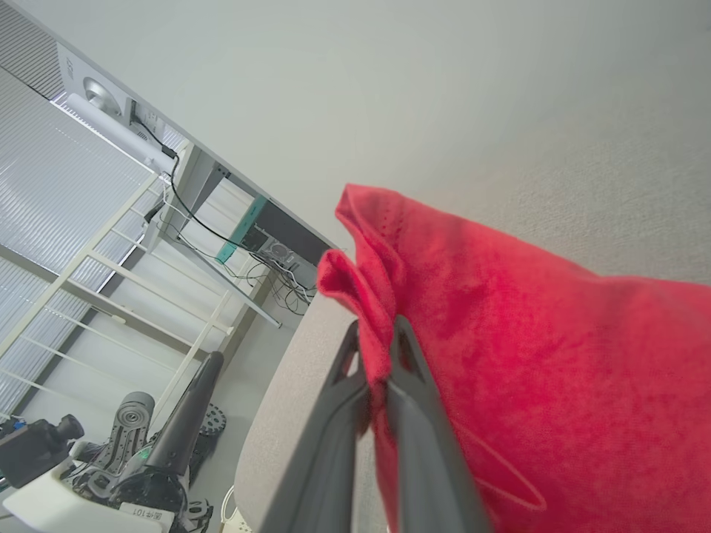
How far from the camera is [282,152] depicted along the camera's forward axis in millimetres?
955

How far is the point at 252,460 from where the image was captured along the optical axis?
501 mm

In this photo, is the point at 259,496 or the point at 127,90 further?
the point at 127,90

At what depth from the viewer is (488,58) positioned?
2.019 feet

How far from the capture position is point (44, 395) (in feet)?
6.080

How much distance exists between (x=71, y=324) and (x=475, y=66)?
89.36 inches

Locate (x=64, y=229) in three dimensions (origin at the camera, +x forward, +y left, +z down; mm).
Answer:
(2018, 1555, -197)

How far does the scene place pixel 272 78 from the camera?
2.630 ft

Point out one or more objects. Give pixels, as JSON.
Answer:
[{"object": "red cloth", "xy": [566, 385]}]

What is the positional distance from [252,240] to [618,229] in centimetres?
151.3

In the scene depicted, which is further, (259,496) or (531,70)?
(531,70)

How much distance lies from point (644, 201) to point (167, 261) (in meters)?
2.442

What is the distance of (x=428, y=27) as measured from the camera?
620mm

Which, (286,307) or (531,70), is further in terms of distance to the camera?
(286,307)

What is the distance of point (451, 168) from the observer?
2.617 ft

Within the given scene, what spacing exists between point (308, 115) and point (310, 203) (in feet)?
0.915

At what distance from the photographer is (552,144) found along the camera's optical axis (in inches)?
13.76

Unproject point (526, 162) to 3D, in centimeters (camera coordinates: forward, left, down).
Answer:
(36.5, -17.1, -10.4)
